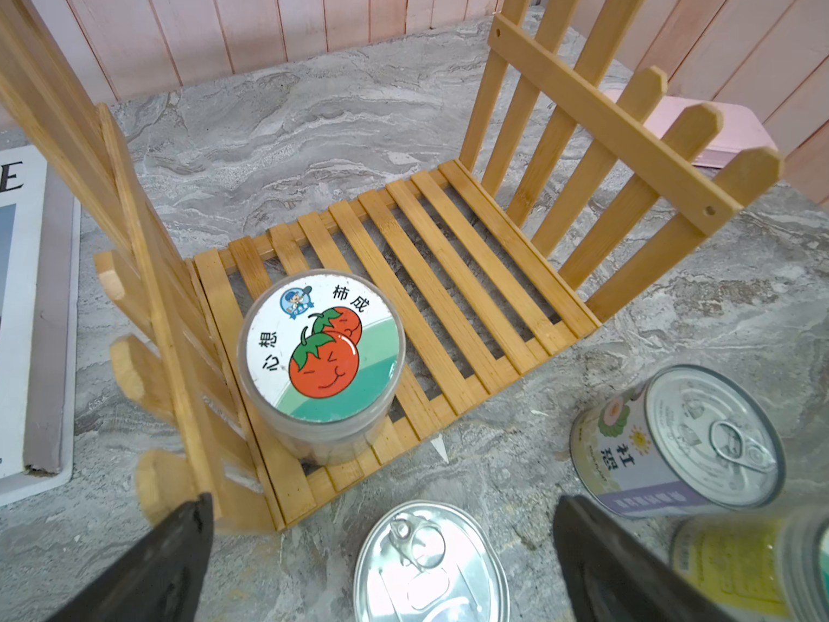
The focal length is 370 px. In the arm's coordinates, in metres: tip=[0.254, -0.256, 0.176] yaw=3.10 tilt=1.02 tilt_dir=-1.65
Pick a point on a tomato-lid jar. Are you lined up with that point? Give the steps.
Tomato-lid jar: pixel (321, 344)
Spot straight below the gripper: (365, 530)
Gap right in the image ≈ -0.027 m
Gap up in the image ≈ 0.070 m
Image right, in the arm's axes = (cos(yaw), sin(yaw)) = (cos(3.10), sin(3.10)) = (-0.999, 0.042)
Image up, in the arm's axes = (-sin(yaw), cos(yaw)) = (-0.042, -0.999)
Move = gap right × image right + gap up × image up = -0.027 × (-0.999, 0.042) + 0.070 × (-0.042, -0.999) = (0.024, -0.071) m
Goal = tip + move = (0.254, -0.256) + (0.024, -0.071) = (0.278, -0.327) m
Length of the move = √(0.024² + (-0.071)²) = 0.075 m
Lined up (within 0.02 m)? 0.075 ≥ 0.02, so no
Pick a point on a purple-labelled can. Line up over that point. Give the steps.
Purple-labelled can: pixel (680, 449)
Spot straight below the gripper: (365, 530)
Gap right in the image ≈ 0.167 m
Gap up in the image ≈ 0.034 m
Image right, in the arm's axes = (cos(yaw), sin(yaw)) = (cos(3.10), sin(3.10)) = (-0.999, 0.042)
Image up, in the arm's axes = (-sin(yaw), cos(yaw)) = (-0.042, -0.999)
Move = gap right × image right + gap up × image up = 0.167 × (-0.999, 0.042) + 0.034 × (-0.042, -0.999) = (-0.168, -0.027) m
Goal = tip + move = (0.254, -0.256) + (-0.168, -0.027) = (0.086, -0.283) m
Length of the move = √((-0.168)² + (-0.027)²) = 0.170 m
Lined up to begin with (within 0.02 m)? 0.170 ≥ 0.02, so no
